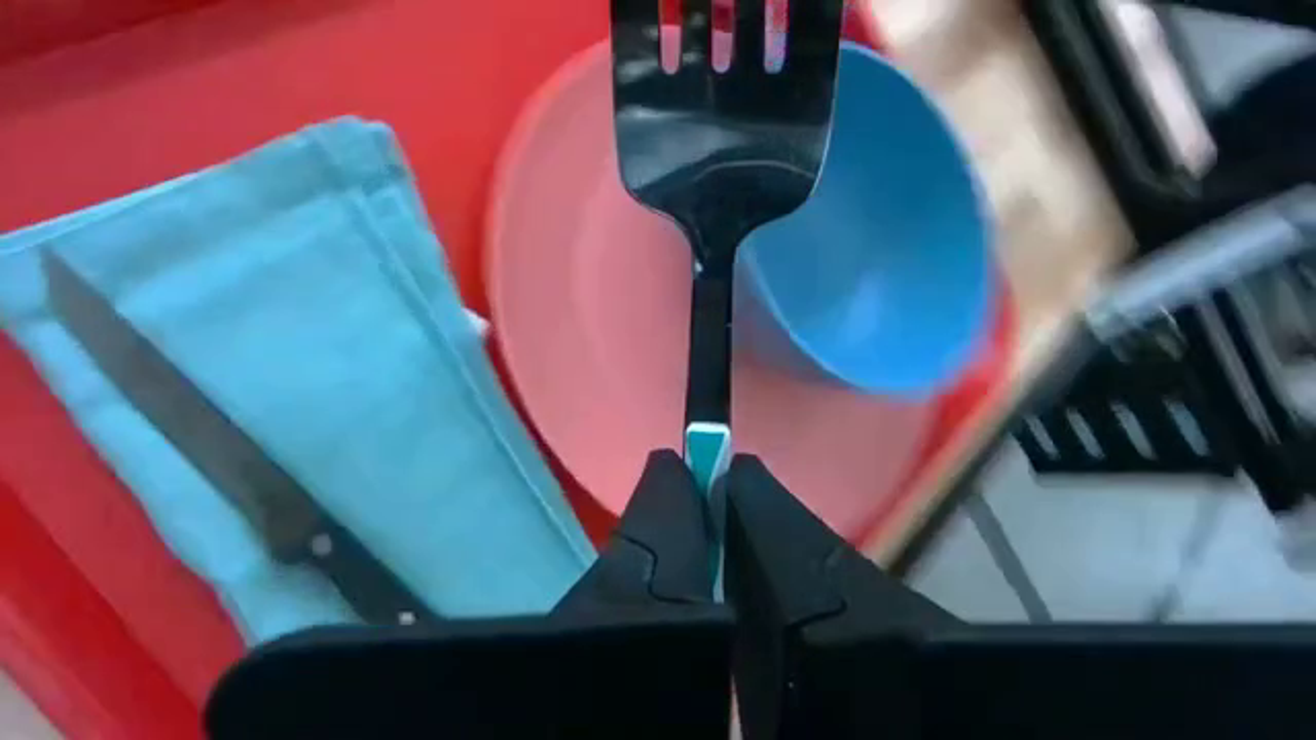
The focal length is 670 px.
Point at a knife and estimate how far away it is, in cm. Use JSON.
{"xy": [206, 453], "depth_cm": 23.0}
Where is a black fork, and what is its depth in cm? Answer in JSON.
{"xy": [718, 142], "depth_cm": 10.5}
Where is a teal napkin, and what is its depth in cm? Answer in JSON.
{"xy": [309, 391], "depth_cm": 24.9}
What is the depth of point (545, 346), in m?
0.287
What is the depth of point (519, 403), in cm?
28.7
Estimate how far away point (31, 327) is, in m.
0.212
